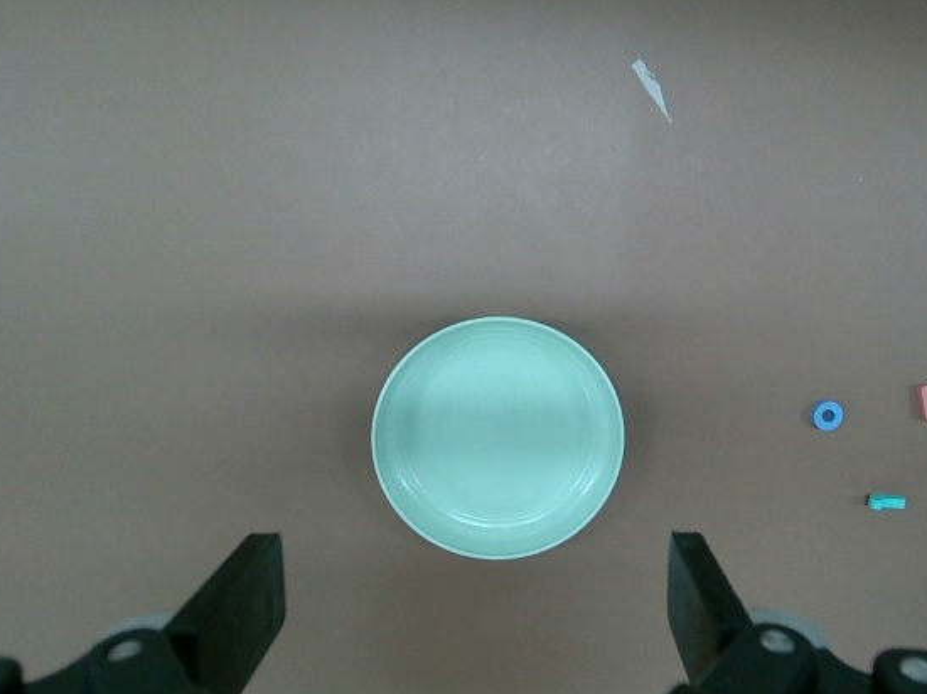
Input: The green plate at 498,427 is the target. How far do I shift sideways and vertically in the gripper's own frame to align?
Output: left by 0.8 cm / down by 7.4 cm
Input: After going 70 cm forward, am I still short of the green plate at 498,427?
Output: no
